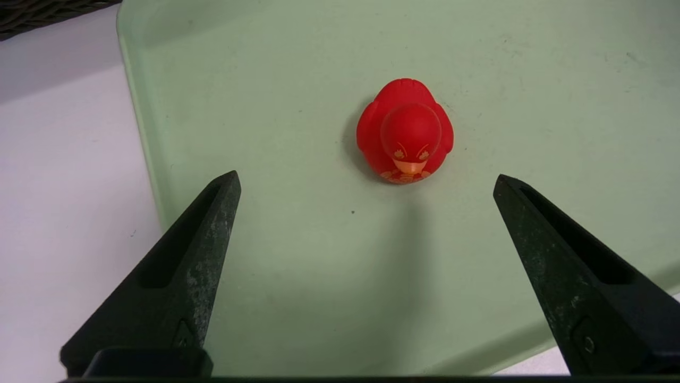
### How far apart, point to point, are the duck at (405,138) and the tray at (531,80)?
The distance is about 10.6 centimeters.

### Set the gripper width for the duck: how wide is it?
Probably around 4.5 centimeters.

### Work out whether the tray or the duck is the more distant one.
The tray is further.

